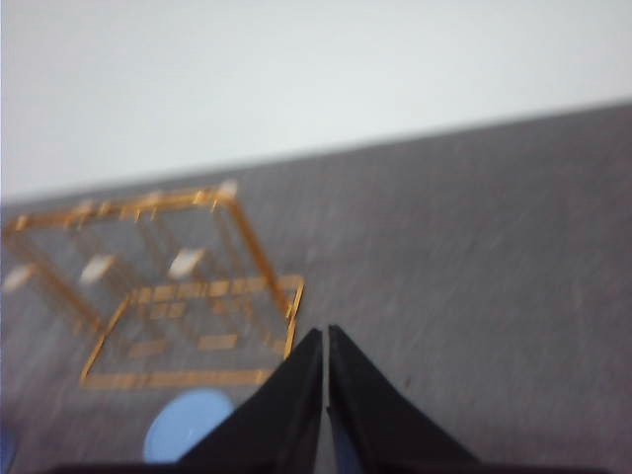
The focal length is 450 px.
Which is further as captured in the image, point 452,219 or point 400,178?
point 400,178

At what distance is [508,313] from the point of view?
16.02 inches

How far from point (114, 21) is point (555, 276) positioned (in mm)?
682

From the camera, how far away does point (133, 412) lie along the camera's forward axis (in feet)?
1.390

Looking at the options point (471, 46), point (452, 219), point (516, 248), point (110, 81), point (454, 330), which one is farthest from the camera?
point (110, 81)

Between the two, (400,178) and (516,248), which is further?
(400,178)

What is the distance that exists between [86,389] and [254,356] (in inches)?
7.11

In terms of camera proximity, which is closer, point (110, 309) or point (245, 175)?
point (110, 309)

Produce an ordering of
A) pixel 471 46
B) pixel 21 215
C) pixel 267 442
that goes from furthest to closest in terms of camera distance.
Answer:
pixel 21 215
pixel 471 46
pixel 267 442

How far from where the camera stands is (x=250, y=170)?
76.2 cm

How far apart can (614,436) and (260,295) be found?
345 millimetres

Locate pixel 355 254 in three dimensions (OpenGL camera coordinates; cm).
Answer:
(3.6, -2.2, -52.1)

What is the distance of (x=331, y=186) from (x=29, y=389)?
0.441 metres

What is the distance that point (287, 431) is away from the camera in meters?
0.074

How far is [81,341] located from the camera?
52.1 centimetres

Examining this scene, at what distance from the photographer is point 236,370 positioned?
17.03 inches

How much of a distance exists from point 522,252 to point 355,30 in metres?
0.381

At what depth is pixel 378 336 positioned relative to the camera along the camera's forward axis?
0.422m

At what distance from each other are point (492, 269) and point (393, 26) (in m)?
0.368

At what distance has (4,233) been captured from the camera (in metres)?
0.408

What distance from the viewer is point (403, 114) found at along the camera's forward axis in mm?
692

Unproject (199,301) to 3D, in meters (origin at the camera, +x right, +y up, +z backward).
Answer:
(-0.145, -0.077, -0.522)

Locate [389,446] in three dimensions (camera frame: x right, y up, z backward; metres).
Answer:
(0.010, -0.033, -0.069)
